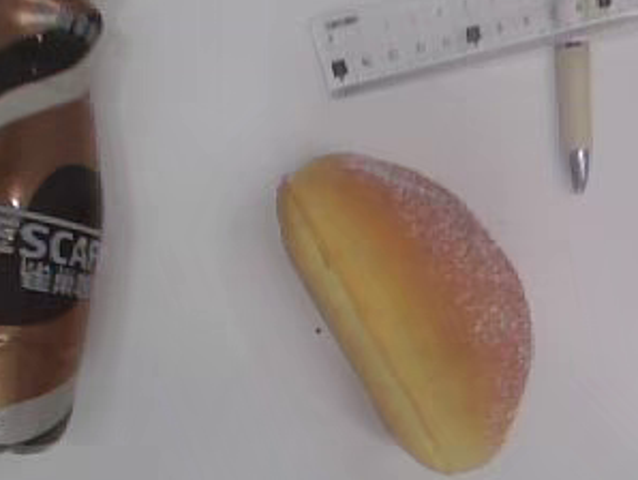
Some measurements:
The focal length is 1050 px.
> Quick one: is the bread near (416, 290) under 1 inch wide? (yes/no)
No.
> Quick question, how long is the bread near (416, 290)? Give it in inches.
4.2 inches.
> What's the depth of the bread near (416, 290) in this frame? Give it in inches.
12.7 inches.
